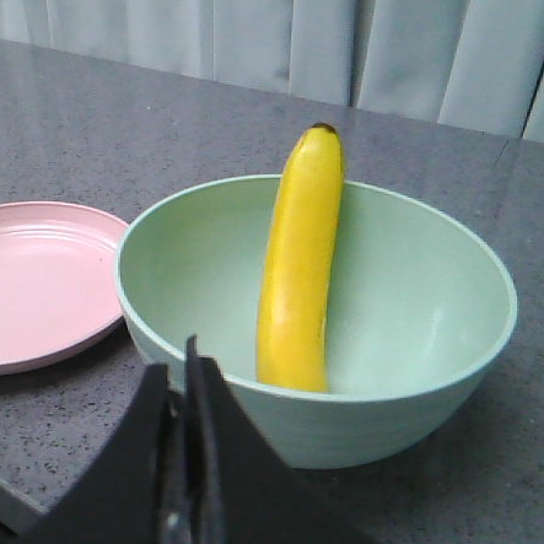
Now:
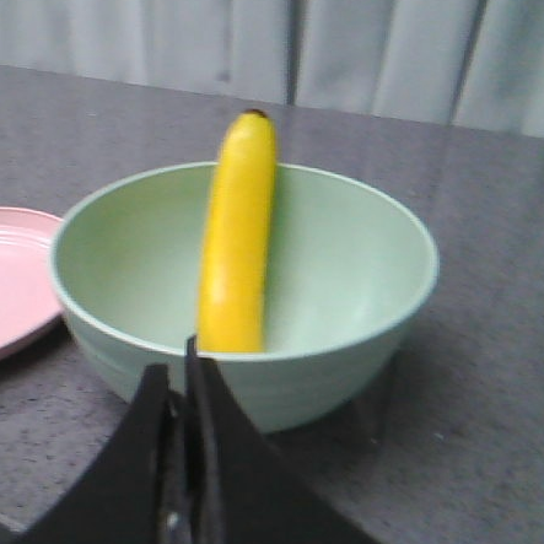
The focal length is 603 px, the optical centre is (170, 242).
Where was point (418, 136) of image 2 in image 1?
[484, 149]
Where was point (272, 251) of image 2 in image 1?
[335, 269]
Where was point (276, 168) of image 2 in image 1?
[343, 186]
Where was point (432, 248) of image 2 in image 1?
[513, 292]
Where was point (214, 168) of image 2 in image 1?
[278, 182]
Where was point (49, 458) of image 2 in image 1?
hidden
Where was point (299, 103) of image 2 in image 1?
[359, 106]
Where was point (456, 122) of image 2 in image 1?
[526, 135]
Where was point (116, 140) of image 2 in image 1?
[172, 136]
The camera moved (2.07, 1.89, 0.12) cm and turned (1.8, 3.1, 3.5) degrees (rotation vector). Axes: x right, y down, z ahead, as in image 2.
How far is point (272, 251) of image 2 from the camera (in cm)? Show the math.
Same point in image 1: (335, 269)
Lens distortion: small
Without the rotation = (335, 269) rotated by (-1.8, -3.1, -3.5) degrees = (303, 278)
Shift in x = 303 - 272 = 31 px
Pixels from centre = 303 - 170 = 133 px
Depth = (focal length * move right - pixels from centre * move ahead) / shift = (603 * 2.07 - 133 * 0.12) / 31 = (1248.21 - 15.96) / 31 = 1232.25 / 31 = 39.8 cm
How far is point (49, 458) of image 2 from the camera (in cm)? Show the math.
Same point in image 1: hidden, so can't triangulate
Estimated depth ~ 31.8 cm
